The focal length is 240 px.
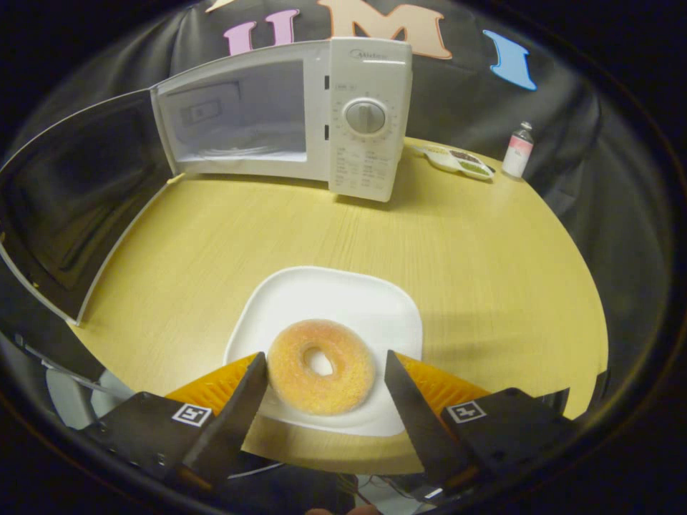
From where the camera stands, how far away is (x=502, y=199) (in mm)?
367

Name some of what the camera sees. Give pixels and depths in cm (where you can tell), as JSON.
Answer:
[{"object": "shallow dish", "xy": [457, 161], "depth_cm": 42.9}, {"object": "small bottle", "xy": [519, 150]}, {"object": "white microwave", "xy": [361, 121], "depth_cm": 19.8}, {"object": "sugared donut", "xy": [321, 365], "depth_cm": 14.8}, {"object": "white plate", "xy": [325, 294], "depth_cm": 20.5}, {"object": "wooden table", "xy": [497, 272], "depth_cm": 23.8}]

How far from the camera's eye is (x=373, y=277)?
0.707ft

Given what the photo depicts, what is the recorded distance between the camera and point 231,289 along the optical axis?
203 mm

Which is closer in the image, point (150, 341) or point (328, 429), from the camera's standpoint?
point (328, 429)

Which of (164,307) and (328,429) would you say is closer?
(328,429)

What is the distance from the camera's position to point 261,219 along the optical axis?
0.903ft

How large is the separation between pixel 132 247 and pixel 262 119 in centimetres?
29.9

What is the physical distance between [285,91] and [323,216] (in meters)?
0.22

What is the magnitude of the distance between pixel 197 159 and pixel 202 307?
0.31 metres

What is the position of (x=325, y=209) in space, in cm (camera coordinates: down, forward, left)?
(-7.1, 29.4, 2.3)

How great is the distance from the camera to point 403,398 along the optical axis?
102 millimetres

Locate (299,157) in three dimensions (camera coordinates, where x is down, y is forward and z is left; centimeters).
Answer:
(-17.0, 30.6, 6.3)

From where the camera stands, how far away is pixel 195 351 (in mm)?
155

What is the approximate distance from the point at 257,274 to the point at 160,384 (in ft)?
0.54

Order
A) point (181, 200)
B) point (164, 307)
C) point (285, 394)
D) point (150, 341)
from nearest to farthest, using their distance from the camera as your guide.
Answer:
point (285, 394), point (150, 341), point (164, 307), point (181, 200)

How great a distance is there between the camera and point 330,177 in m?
0.27

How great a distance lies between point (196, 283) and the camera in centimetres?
20.3
